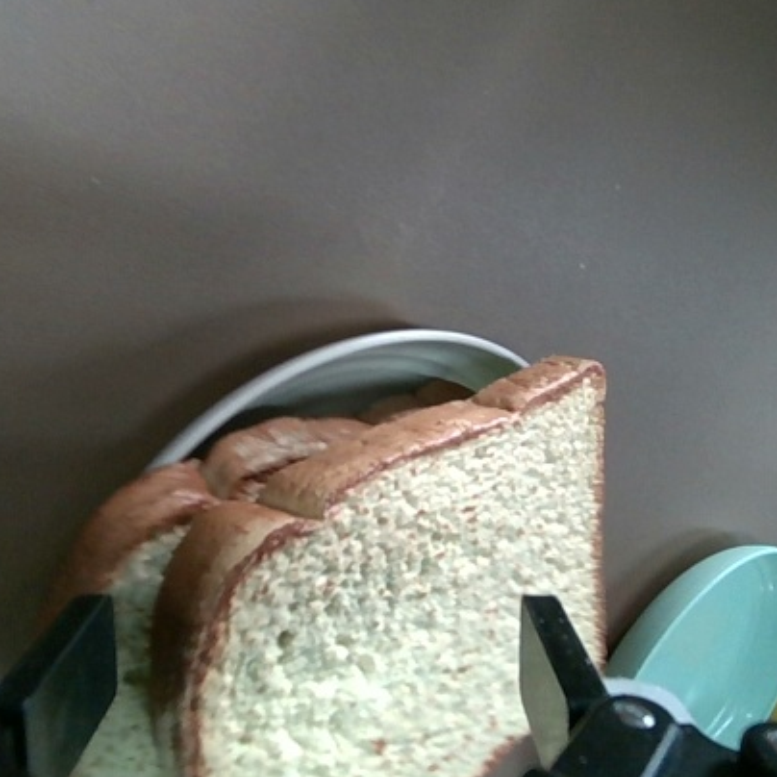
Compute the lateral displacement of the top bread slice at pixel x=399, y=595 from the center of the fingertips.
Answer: 1.9 cm to the right
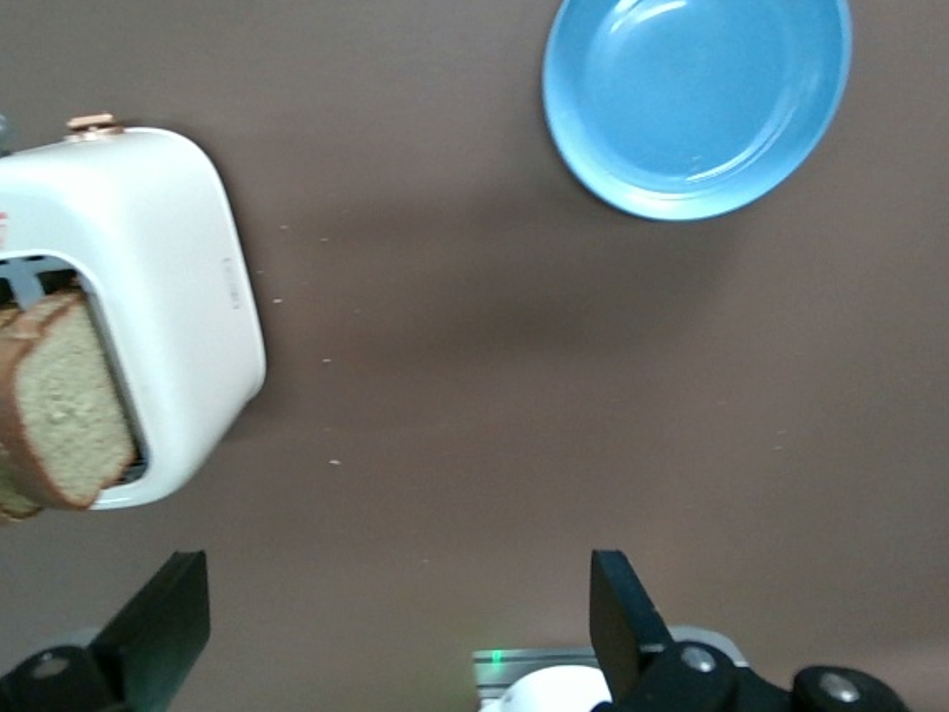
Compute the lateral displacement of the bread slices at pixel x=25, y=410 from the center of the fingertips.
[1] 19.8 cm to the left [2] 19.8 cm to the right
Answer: [1] 19.8 cm to the left
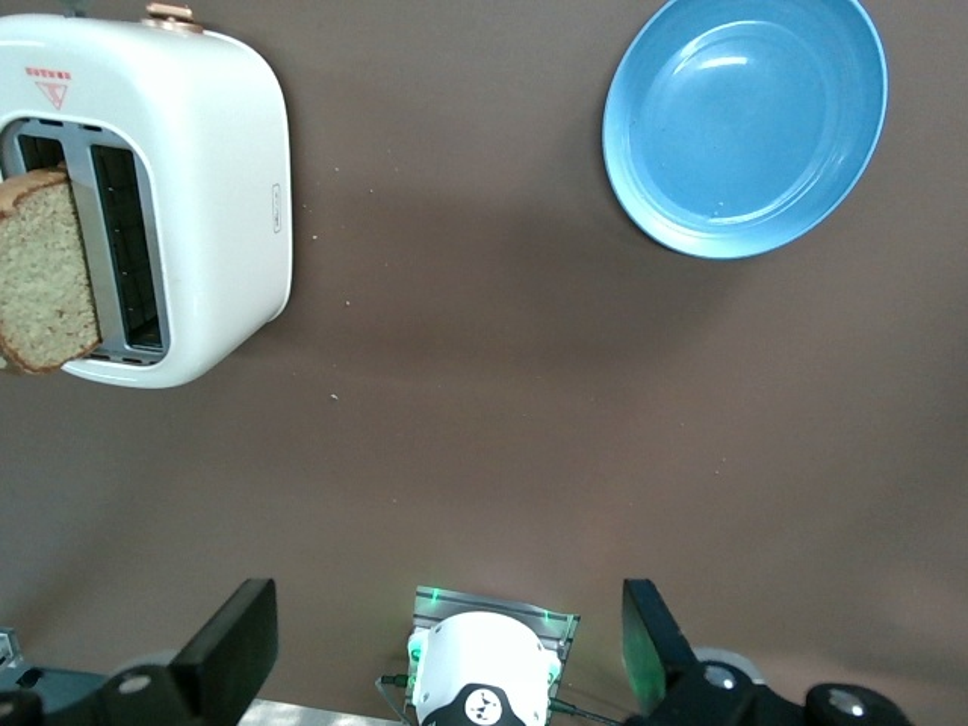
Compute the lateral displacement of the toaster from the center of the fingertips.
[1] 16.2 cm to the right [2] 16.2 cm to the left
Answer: [2] 16.2 cm to the left
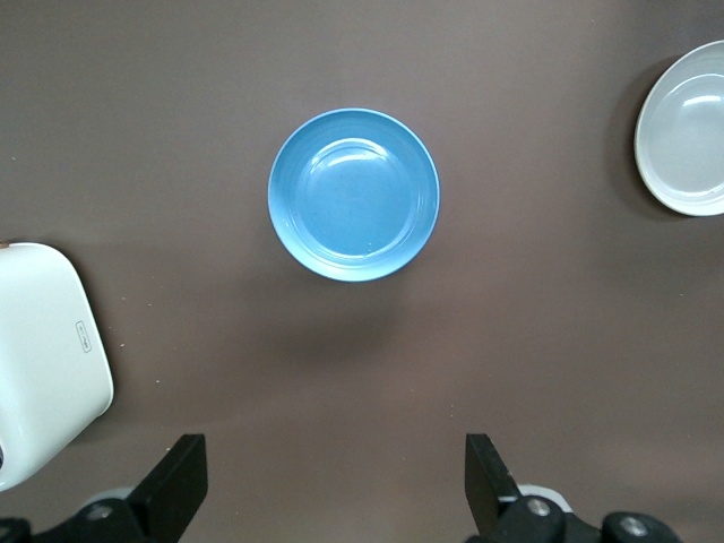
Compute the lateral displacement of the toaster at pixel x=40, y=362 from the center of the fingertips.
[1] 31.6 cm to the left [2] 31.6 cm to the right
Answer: [1] 31.6 cm to the left
